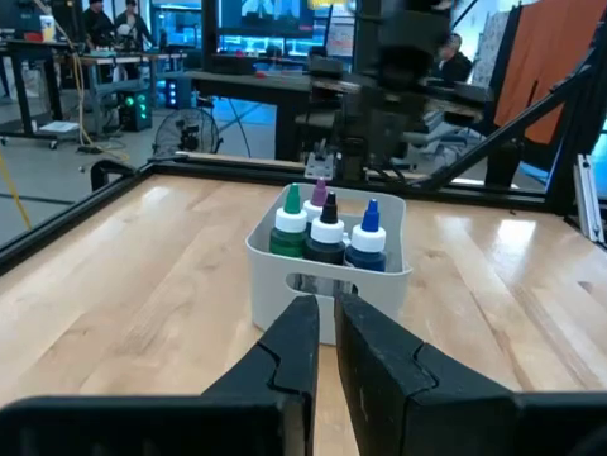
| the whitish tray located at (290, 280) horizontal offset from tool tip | 0.7cm to the left |
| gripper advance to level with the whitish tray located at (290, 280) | 20.7cm |
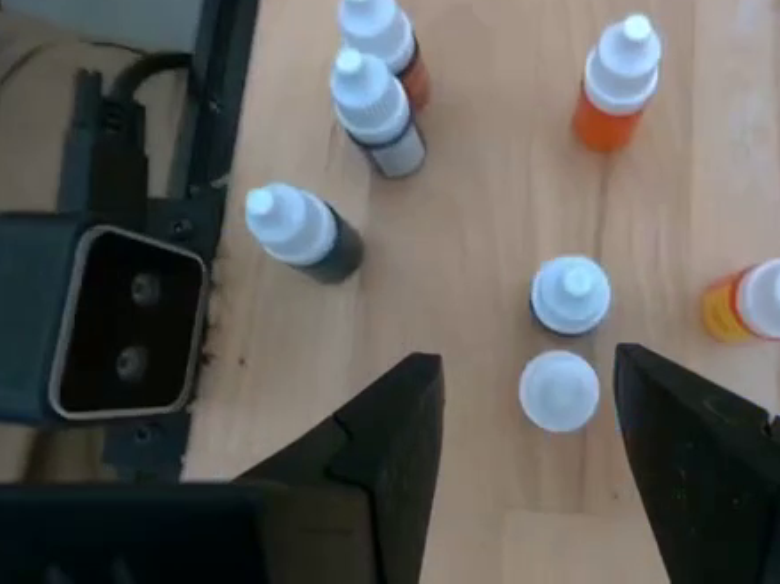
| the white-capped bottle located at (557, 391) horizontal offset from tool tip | 0.7cm to the right |
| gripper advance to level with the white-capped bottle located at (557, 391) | 0.8cm |
